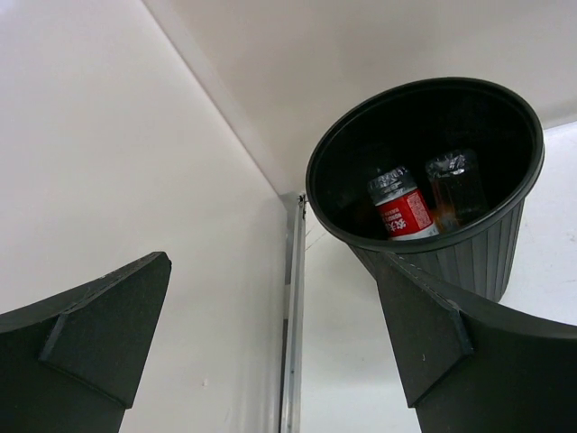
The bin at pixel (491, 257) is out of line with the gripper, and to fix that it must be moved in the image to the left.
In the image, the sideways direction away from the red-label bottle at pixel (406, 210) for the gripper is left.
